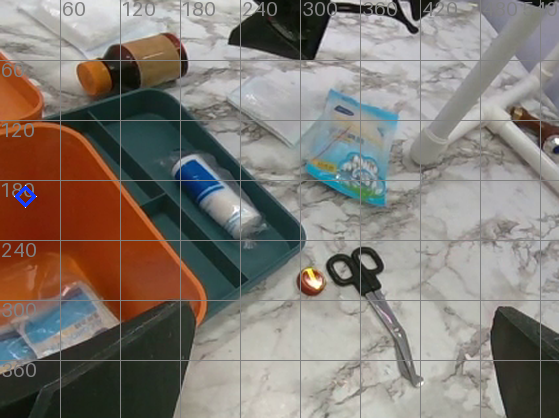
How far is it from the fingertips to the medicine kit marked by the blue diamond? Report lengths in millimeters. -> 291
